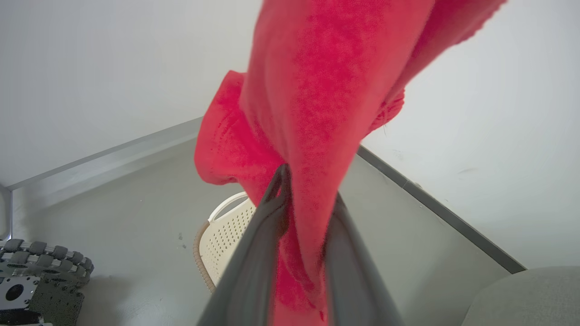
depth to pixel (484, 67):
0.445 metres
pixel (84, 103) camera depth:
0.528 metres
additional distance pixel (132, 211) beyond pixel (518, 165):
0.109 metres
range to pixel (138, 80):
0.601 metres
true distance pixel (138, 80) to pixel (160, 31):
0.142 metres
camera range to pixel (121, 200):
0.585 metres
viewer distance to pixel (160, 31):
0.567 metres
